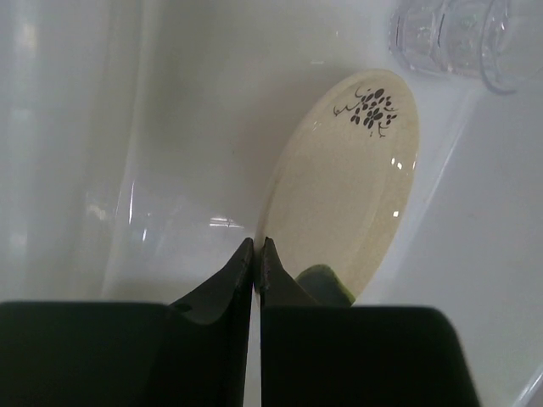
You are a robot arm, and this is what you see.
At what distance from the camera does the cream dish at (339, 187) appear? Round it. 0.20m
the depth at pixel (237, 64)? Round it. 0.18m
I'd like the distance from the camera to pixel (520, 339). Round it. 0.23m
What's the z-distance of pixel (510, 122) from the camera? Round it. 0.24m
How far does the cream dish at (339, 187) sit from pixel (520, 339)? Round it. 0.17m
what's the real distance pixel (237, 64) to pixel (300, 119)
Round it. 0.05m
